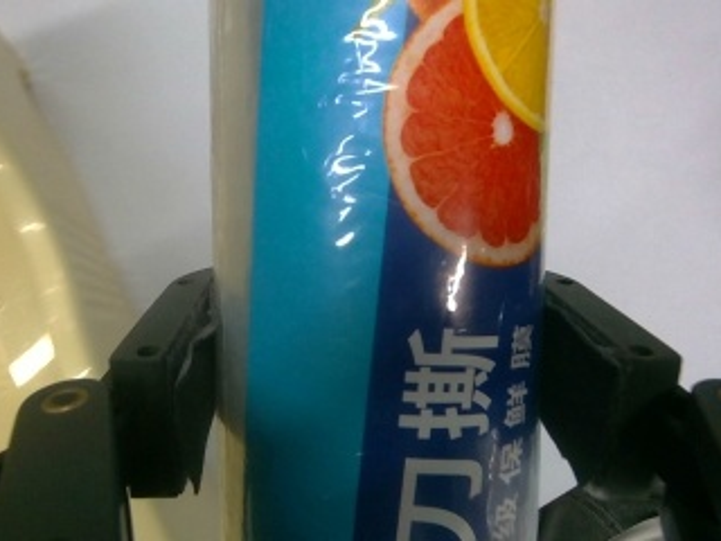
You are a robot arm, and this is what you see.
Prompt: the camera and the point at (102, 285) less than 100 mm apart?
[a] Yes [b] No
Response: [b] No

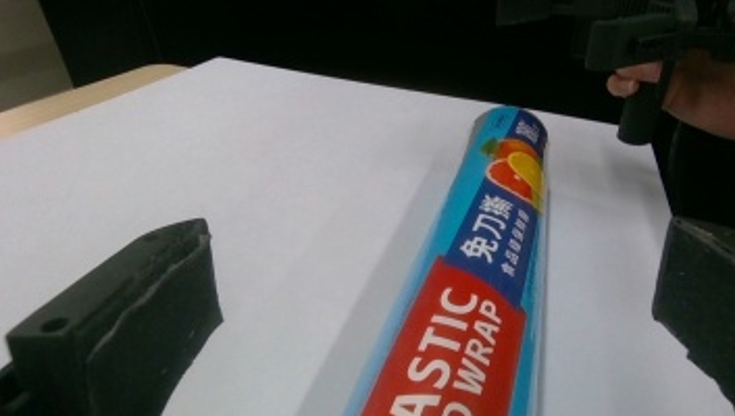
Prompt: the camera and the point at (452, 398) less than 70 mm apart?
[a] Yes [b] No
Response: [b] No

